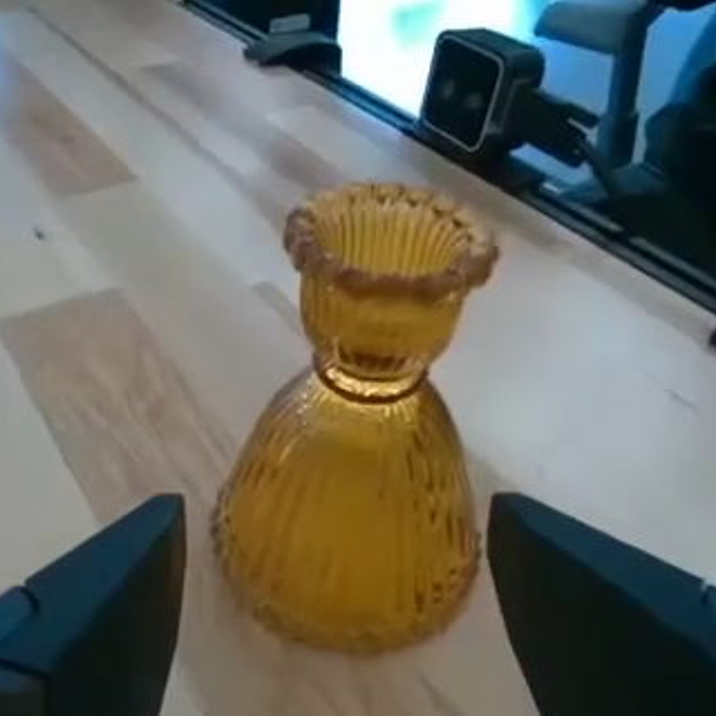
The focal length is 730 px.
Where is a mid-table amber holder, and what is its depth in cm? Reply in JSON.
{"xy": [343, 522], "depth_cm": 16.3}
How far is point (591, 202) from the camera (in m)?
0.34
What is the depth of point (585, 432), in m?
0.24
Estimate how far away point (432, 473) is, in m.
0.16
